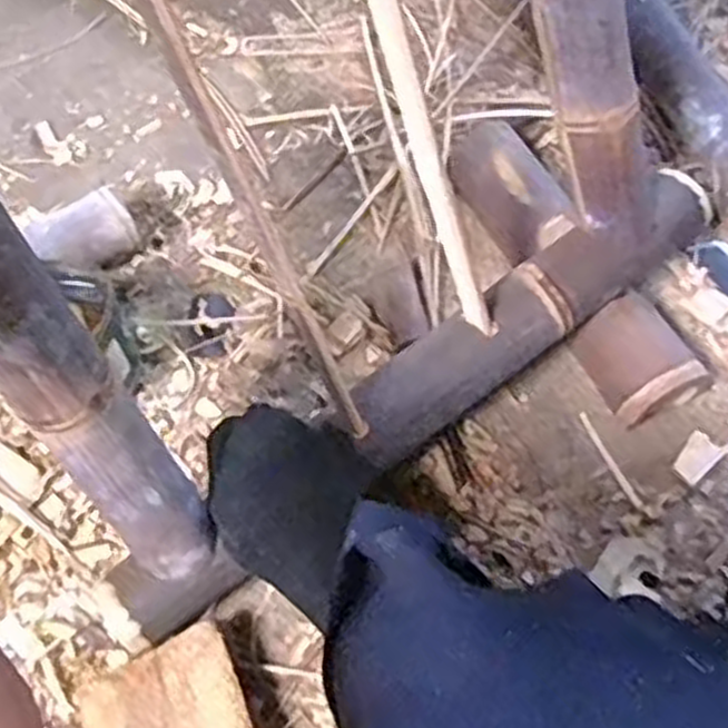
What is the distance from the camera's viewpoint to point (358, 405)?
2.278 feet

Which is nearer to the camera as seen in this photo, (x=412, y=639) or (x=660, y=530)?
(x=412, y=639)

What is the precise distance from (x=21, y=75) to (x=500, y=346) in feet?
2.03

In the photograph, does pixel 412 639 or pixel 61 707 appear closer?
pixel 412 639

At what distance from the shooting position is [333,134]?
34.74 inches

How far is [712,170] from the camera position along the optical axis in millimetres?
857

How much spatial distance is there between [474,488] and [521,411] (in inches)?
3.27

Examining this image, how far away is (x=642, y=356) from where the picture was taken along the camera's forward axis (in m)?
0.76

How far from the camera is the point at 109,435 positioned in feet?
1.78

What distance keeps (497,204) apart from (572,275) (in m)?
0.11

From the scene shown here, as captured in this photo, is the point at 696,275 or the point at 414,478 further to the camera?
the point at 696,275

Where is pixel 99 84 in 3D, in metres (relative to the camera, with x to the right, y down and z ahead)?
(-0.290, -0.308, 0.915)

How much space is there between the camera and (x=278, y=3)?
979 mm

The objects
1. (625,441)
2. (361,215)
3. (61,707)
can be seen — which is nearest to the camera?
(61,707)

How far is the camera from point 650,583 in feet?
2.38

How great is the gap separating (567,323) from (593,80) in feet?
0.64

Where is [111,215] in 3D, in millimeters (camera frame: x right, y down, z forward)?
(-234, -139, 783)

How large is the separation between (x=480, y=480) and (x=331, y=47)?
1.662 ft

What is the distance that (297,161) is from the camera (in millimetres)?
877

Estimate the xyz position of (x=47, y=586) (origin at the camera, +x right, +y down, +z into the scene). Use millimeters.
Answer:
(-261, 180, 717)

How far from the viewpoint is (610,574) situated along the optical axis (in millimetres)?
731

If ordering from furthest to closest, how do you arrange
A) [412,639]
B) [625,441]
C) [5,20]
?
[5,20]
[625,441]
[412,639]

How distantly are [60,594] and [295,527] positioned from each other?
0.707ft
